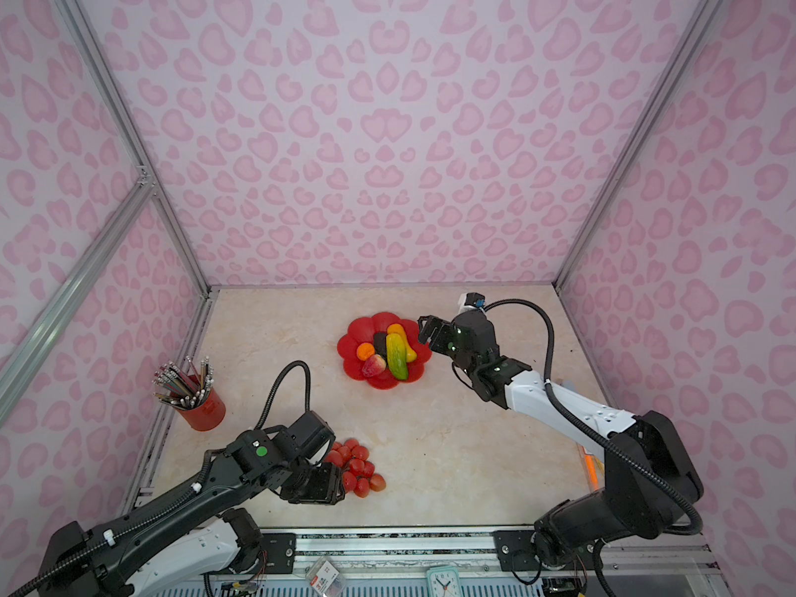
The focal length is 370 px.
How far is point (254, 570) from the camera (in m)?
0.73
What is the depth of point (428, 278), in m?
1.26
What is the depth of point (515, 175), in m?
0.98
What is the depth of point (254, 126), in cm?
88.8
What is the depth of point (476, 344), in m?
0.66
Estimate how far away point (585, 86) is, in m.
0.83
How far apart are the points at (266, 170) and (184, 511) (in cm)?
80.0
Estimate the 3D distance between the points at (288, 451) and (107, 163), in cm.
74.9
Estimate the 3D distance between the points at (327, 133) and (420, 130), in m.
0.23
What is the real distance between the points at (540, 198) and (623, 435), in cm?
76.3
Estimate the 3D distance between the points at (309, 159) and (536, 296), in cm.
82.2
